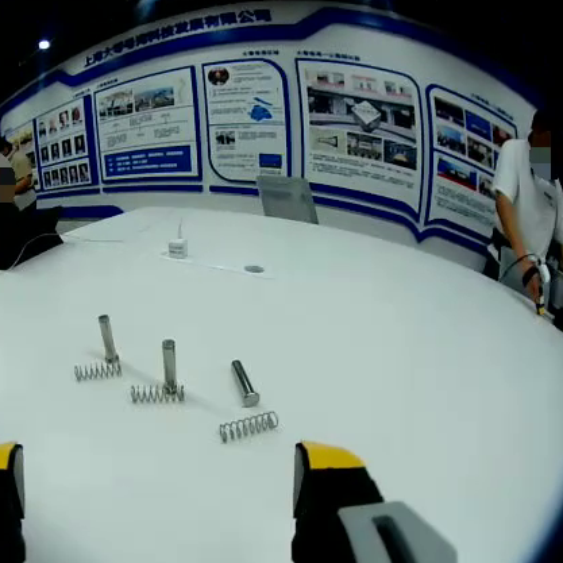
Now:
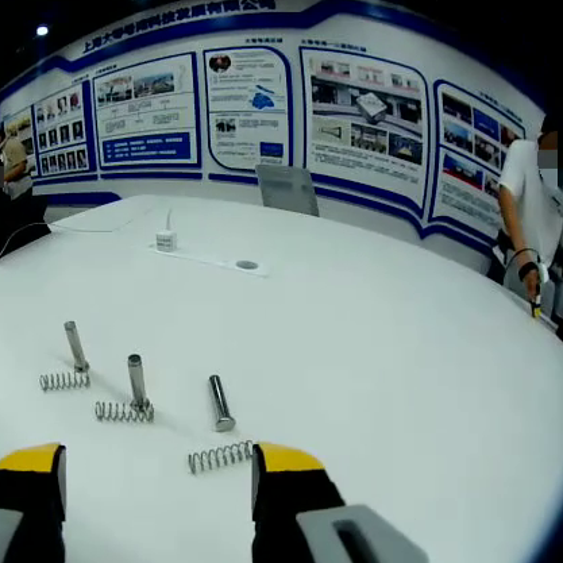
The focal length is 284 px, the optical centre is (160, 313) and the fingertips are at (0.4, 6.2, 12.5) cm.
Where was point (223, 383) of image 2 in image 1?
[244, 367]
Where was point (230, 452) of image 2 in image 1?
[256, 422]
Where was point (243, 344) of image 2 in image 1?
[258, 335]
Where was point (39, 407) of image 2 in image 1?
[76, 394]
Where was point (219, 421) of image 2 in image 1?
[245, 397]
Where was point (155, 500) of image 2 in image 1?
[191, 468]
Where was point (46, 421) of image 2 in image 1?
[83, 407]
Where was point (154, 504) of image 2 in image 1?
[190, 471]
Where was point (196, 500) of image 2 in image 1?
[228, 466]
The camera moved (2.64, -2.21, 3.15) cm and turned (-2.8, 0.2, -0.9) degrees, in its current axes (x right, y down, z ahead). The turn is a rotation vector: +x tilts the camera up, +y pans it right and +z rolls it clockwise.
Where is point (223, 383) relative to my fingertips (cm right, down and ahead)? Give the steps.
In image 1: (244, 367)
Lens distortion: small
Without the rotation = (244, 367) rotated by (2.8, -0.2, 0.9) degrees = (242, 354)
Parallax in y = 354 - 383 = -29 px
Pixels from centre = 354 - 313 = 41 px
Depth = (focal length · move down - pixels from centre · move ahead) / parallax = (284 · (-2.21) - 41 · 3.15) / (-29) = (-627.64 - 129.15) / (-29) = -756.79 / (-29) = 26.1 cm
Right of the camera ≈ 6.0 cm
Down from the camera ≈ 6.7 cm
From the fingertips = (right, down, depth) - fingertips = (6.0, 6.7, 26.1) - (0.4, 6.2, 12.5) = (5.6, 0.5, 13.6) cm
Would the fingertips close on that exact spot? no
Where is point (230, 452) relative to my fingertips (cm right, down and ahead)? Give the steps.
In image 1: (256, 422)
Lens distortion: too large to triangulate
Depth by eye ≈ 19.6 cm
Right of the camera ≈ 5.4 cm
Down from the camera ≈ 10.8 cm
From the fingertips = (right, down, depth) - fingertips = (5.4, 10.8, 19.6) - (0.4, 6.2, 12.5) = (5.0, 4.6, 7.1) cm
Would the fingertips close on that exact spot? no
